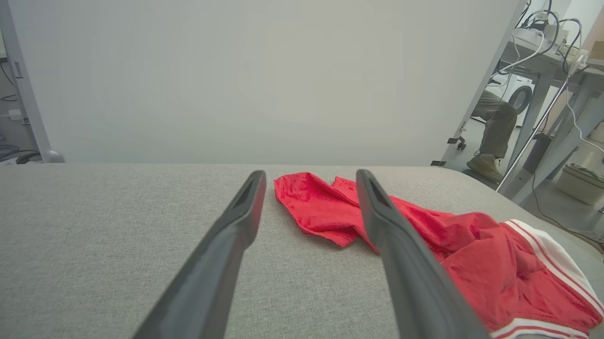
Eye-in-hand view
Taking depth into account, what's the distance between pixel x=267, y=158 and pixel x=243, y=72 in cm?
24.5 cm

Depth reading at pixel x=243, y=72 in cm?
54.7 cm

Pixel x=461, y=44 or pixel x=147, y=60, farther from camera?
pixel x=461, y=44

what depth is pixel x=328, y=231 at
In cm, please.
27.7 cm

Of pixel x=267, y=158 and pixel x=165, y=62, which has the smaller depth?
pixel x=165, y=62

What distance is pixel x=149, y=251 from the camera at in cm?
22.9 cm

